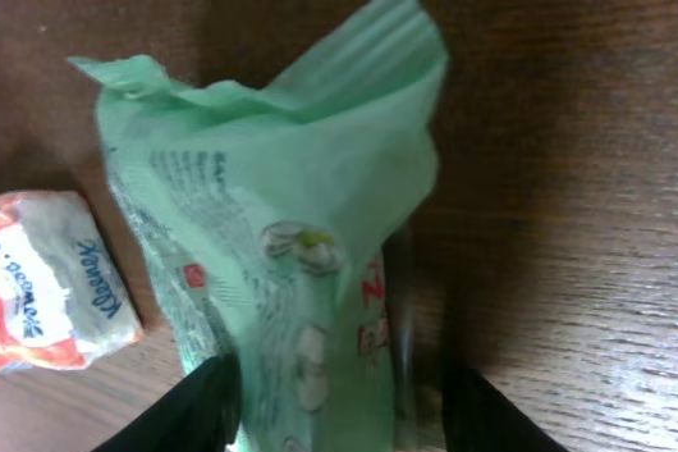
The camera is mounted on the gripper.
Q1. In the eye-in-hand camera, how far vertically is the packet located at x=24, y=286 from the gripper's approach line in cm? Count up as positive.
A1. 0.6

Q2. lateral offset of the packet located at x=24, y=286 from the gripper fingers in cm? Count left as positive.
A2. 8.9

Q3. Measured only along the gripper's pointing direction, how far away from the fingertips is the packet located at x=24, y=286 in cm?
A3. 2.9

